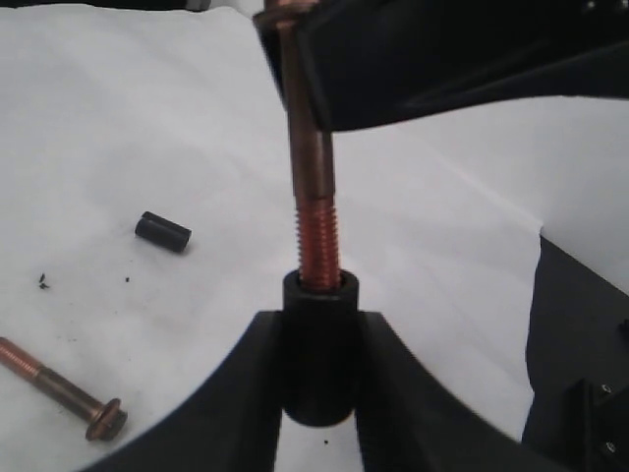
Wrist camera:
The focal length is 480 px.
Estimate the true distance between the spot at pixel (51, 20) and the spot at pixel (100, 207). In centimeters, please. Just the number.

28.8

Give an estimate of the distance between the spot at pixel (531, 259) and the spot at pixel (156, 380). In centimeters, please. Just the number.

45.6

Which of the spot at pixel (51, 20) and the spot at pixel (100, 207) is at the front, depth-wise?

spot at pixel (100, 207)

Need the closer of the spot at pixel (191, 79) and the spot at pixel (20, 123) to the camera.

spot at pixel (20, 123)

